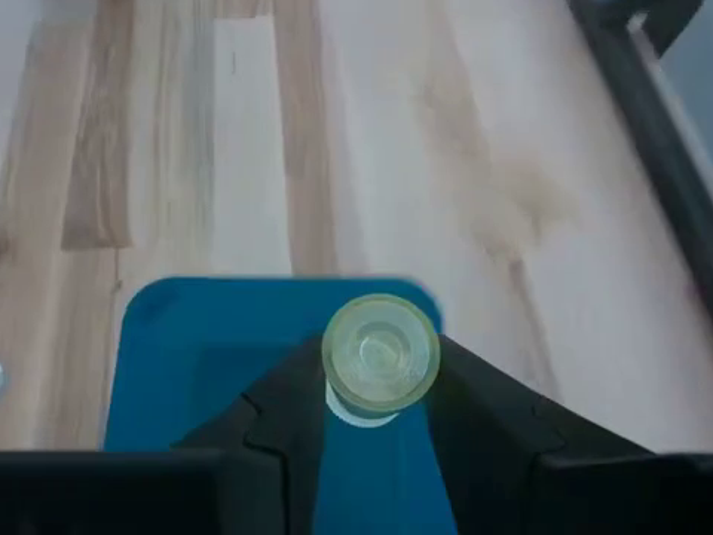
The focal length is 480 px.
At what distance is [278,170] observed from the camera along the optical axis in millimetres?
298

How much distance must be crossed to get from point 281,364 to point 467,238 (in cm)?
21.6

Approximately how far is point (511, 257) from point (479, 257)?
0.019 m

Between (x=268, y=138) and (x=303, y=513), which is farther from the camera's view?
(x=268, y=138)

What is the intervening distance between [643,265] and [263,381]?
10.86 inches

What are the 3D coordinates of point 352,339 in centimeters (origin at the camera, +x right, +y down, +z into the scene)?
(-0.1, 1.4, 9.4)

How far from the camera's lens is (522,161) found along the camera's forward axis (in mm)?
312

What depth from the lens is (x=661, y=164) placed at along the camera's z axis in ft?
1.015

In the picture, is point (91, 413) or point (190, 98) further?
point (190, 98)

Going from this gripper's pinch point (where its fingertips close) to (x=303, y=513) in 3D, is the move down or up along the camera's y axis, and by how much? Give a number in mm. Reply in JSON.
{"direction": "down", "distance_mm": 18}

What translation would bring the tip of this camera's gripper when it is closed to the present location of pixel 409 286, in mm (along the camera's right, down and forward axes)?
(17, -12, 91)

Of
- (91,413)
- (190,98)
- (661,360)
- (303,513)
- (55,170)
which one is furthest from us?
(190,98)

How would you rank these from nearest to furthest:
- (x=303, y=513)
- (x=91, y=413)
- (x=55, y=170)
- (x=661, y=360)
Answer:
(x=303, y=513) < (x=91, y=413) < (x=661, y=360) < (x=55, y=170)

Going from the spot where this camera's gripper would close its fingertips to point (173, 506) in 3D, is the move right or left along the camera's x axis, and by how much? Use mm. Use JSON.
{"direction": "left", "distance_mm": 18}

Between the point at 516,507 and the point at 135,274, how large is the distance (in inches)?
9.73

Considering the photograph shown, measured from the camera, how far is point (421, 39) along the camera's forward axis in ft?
1.159

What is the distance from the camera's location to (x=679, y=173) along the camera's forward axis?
0.301 m

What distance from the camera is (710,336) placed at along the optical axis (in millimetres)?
271

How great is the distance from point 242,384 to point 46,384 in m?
0.100

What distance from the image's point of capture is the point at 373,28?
35.5cm

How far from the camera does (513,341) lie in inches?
10.32

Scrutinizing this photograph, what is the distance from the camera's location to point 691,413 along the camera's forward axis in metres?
0.252

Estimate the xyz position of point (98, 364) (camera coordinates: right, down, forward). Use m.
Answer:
(-0.133, 0.050, 0.241)

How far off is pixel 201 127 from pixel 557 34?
10.52 inches

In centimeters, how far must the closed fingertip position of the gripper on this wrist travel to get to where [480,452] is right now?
3.9

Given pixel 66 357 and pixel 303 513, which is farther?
pixel 66 357

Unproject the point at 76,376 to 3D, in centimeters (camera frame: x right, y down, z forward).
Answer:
(-14.3, 5.6, 23.8)
